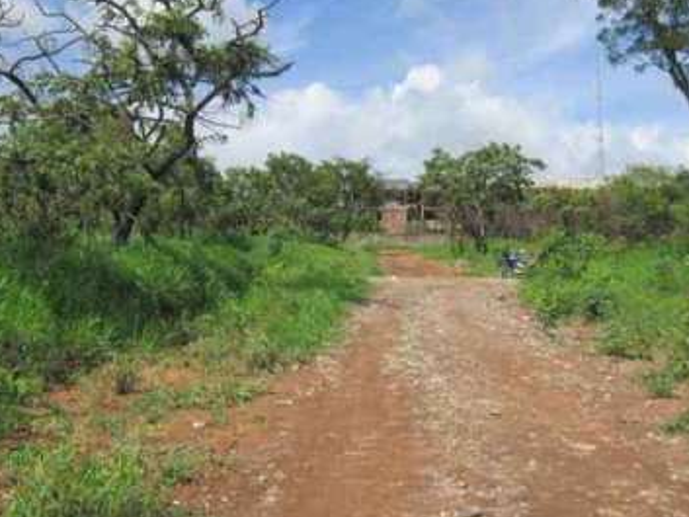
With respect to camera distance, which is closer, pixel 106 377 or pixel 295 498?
pixel 295 498

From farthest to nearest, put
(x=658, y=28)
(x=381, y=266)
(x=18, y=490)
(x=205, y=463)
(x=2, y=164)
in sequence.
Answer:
(x=381, y=266) → (x=658, y=28) → (x=2, y=164) → (x=205, y=463) → (x=18, y=490)

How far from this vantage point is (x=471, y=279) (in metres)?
21.4

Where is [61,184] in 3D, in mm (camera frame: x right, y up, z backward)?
(-3759, 986, -10927)

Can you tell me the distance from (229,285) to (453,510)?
935 centimetres

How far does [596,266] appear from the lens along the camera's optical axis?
17.1 metres

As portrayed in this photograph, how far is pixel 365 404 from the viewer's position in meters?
6.77

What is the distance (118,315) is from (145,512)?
530 cm

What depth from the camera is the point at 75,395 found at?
6.74 m

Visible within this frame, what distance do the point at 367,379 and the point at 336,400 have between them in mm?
929

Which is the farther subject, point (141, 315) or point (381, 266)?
point (381, 266)

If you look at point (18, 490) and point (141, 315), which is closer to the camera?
point (18, 490)

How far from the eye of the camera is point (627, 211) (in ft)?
94.5

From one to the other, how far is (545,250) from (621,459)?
16036mm

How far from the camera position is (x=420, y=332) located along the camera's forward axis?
11.0 meters

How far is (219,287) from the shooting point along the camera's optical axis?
41.2 feet

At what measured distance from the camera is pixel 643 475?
4.94m

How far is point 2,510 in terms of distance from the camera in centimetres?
417

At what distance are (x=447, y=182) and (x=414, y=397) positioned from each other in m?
27.4

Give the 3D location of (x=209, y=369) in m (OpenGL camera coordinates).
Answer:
(-1.29, -1.06, -7.92)

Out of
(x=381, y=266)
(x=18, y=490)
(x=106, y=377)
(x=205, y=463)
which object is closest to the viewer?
(x=18, y=490)

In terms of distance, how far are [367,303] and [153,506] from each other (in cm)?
1056

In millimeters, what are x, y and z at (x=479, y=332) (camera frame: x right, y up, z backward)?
(1759, -968, -10923)
